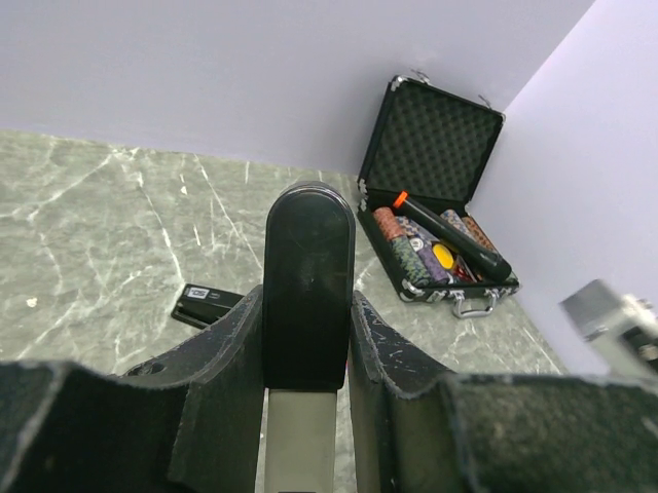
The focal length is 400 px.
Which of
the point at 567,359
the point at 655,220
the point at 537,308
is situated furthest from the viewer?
the point at 537,308

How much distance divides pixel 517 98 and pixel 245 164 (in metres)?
0.577

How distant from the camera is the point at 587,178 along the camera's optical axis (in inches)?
28.19

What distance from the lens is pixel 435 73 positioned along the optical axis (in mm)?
716

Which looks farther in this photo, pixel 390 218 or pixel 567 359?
pixel 567 359

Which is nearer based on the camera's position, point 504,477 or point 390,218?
point 504,477

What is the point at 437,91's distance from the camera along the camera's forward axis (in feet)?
2.307

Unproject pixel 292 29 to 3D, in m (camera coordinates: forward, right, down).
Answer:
(0.565, -0.050, -0.311)

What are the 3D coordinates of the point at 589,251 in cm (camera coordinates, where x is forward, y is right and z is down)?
(71.5, 47.0, 0.4)

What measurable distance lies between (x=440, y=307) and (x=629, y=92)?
476 millimetres

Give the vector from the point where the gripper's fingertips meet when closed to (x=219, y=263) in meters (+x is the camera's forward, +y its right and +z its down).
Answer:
(0.373, -0.134, 0.001)

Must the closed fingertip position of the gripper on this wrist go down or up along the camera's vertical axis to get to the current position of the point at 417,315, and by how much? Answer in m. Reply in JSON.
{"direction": "down", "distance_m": 0.087}

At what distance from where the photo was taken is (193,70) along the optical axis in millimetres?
555

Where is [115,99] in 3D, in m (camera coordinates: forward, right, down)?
(0.543, -0.289, -0.204)

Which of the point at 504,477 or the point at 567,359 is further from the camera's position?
the point at 567,359

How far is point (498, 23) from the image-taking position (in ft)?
2.230

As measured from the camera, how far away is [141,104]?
0.562 meters

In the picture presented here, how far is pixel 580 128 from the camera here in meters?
0.725

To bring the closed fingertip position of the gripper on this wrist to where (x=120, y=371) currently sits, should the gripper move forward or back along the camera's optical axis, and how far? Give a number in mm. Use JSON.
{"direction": "forward", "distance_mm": 231}

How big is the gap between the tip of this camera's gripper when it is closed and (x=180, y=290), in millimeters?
363

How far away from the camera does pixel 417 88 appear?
0.680m

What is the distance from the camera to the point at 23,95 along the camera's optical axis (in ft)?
1.632

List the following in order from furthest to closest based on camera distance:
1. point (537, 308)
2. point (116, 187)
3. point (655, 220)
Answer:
point (537, 308) > point (655, 220) > point (116, 187)

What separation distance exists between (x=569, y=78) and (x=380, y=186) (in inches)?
15.91

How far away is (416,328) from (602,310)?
0.441 m

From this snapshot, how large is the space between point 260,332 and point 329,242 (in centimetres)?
3.5

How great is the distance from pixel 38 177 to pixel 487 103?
2.585 feet
